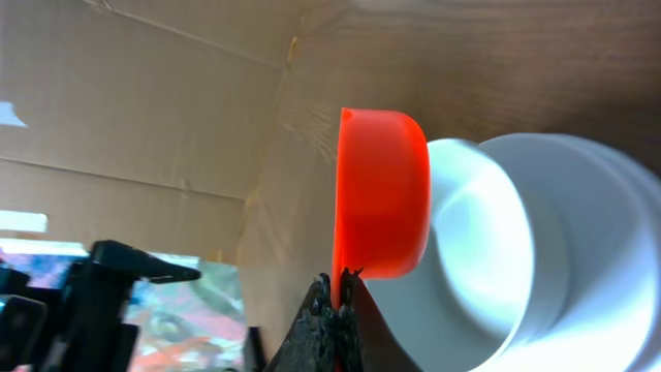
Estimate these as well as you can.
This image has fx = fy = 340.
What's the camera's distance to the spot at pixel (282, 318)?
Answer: 572 mm.
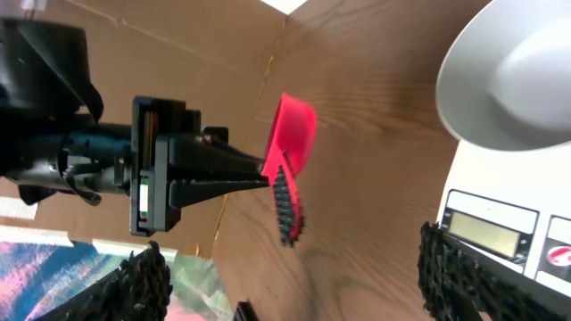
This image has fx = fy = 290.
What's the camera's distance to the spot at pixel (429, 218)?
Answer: 290 mm.
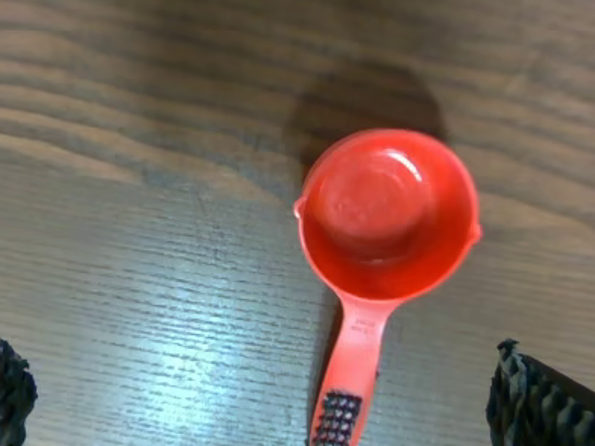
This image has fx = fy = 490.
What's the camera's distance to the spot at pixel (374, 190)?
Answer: 201 mm.
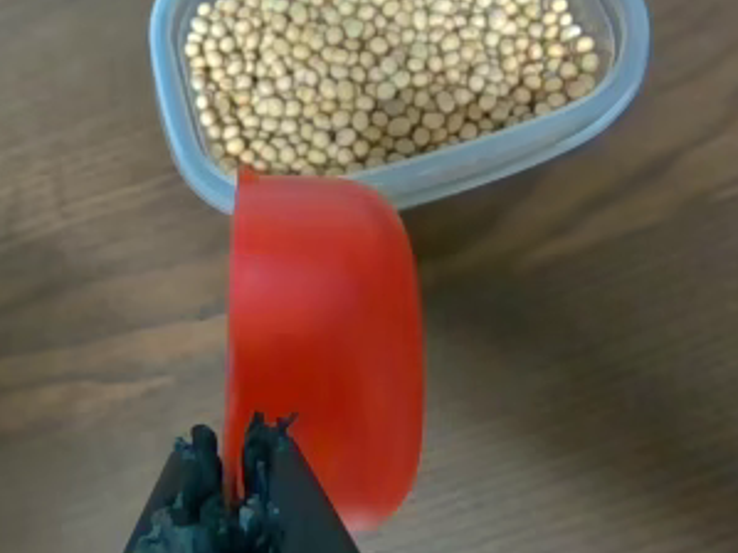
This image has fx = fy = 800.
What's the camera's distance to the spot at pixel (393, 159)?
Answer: 281 mm.
